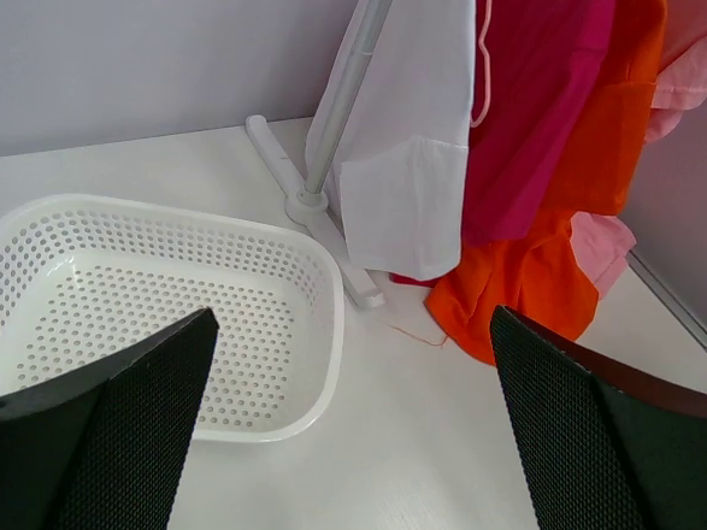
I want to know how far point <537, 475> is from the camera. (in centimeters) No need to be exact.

11 cm from the camera.

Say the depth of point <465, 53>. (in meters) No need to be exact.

0.35 m.

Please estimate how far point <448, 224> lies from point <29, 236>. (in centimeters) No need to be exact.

It comes to 43 cm.

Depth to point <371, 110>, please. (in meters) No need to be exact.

0.50 m, roughly.

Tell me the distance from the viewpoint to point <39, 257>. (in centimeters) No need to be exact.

Around 50 cm.

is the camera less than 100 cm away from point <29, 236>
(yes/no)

yes

